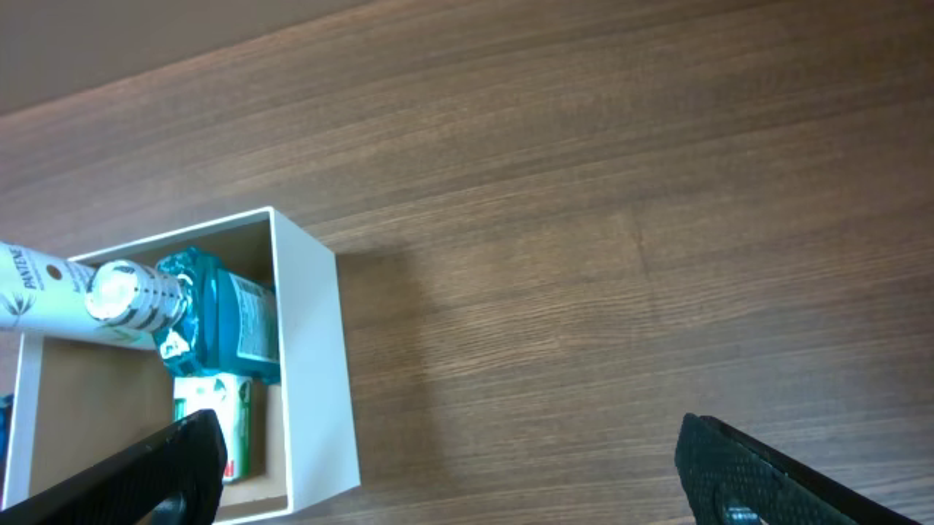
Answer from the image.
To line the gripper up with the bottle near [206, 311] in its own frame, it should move 0.145 m left and 0.065 m down.
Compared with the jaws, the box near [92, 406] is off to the left.
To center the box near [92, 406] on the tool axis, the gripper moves 0.276 m left and 0.172 m down.
